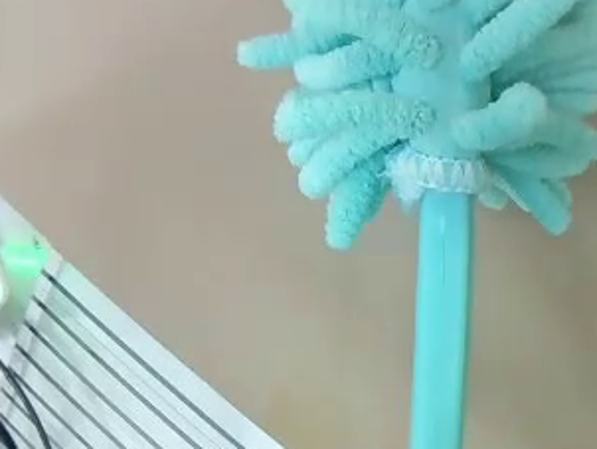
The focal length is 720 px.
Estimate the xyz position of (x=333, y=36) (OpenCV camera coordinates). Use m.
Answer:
(0.005, -0.031, 0.118)

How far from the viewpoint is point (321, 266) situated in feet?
1.116

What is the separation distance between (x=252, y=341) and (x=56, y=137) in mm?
172

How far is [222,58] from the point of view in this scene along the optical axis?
0.346 metres

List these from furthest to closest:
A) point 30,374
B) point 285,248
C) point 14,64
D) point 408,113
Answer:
point 30,374 > point 14,64 > point 285,248 > point 408,113

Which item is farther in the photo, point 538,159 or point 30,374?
point 30,374

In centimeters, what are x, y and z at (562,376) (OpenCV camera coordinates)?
(11.3, 6.4, 28.9)

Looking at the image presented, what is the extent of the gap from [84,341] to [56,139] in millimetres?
227

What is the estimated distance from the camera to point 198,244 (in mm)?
376

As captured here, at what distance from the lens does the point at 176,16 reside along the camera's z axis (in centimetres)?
35.7

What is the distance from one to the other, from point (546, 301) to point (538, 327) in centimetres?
1.2

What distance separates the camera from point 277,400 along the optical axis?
36.8cm

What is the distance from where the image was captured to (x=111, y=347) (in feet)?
1.849

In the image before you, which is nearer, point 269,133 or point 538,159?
point 538,159

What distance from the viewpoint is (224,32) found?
34.4 centimetres

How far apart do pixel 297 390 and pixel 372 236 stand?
0.093 metres

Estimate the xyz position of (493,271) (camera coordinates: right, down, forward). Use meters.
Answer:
(0.082, 0.019, 0.298)

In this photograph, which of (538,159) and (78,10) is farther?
(78,10)

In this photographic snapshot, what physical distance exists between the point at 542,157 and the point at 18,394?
0.638 meters

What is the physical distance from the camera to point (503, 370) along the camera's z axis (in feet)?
0.995

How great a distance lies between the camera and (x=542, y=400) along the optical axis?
0.296 metres

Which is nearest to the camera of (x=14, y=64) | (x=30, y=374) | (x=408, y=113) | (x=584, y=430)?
(x=408, y=113)

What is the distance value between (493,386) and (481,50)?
22.9 cm
